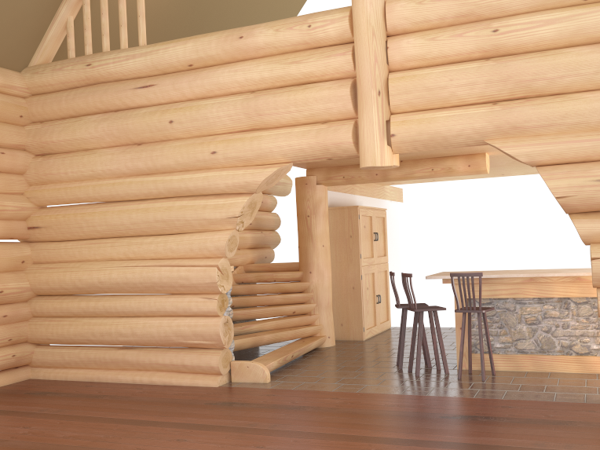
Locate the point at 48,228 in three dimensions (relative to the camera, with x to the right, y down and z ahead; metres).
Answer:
(-3.59, 0.06, 9.89)

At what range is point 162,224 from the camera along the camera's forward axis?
9.16 metres

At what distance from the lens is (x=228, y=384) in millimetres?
8837

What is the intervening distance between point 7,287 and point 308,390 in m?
4.43

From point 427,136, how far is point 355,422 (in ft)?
10.5

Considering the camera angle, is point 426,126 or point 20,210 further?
point 20,210

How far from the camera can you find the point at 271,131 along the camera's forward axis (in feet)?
28.0

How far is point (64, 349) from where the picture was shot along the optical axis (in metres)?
9.76

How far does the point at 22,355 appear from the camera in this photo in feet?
31.8

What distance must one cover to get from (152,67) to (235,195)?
6.79ft

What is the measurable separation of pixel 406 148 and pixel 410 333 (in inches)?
234

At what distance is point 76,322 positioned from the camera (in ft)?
31.6

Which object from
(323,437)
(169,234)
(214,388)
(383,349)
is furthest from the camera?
(383,349)

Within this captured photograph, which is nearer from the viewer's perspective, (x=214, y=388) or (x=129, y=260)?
(x=214, y=388)

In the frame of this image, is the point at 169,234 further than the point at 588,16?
Yes

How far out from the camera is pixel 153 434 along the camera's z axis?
6538 mm

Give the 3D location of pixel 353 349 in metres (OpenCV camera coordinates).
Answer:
(0.88, 2.04, 11.30)

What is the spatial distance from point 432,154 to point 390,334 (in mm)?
3938

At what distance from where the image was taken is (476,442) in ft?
19.3

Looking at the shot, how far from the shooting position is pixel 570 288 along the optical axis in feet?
28.6

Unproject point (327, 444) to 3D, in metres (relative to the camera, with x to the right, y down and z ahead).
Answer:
(0.24, 1.91, 6.00)

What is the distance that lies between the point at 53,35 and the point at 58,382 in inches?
192

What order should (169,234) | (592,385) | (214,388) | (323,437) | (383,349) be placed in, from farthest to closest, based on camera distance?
(383,349)
(169,234)
(214,388)
(592,385)
(323,437)
